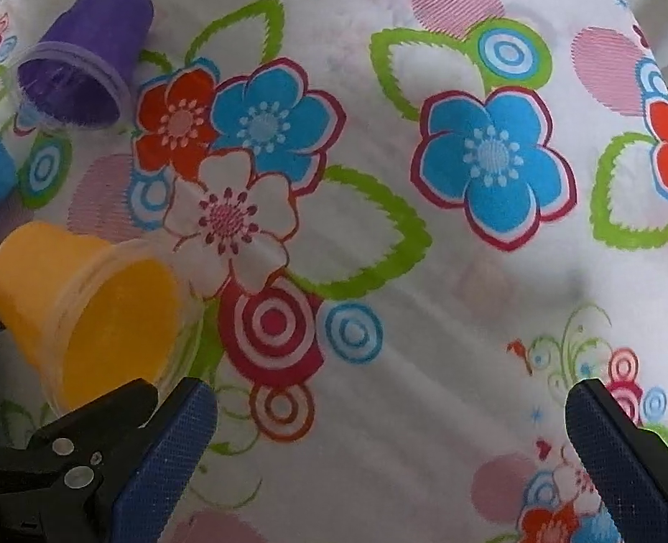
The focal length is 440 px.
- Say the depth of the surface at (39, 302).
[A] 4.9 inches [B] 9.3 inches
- [A] 4.9 inches
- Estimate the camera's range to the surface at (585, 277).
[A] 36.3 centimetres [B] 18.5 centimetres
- [B] 18.5 centimetres
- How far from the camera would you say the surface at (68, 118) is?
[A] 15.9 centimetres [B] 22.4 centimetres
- [B] 22.4 centimetres
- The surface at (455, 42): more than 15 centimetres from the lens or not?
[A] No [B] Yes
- [B] Yes
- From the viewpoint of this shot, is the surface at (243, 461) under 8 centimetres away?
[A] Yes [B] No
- [B] No
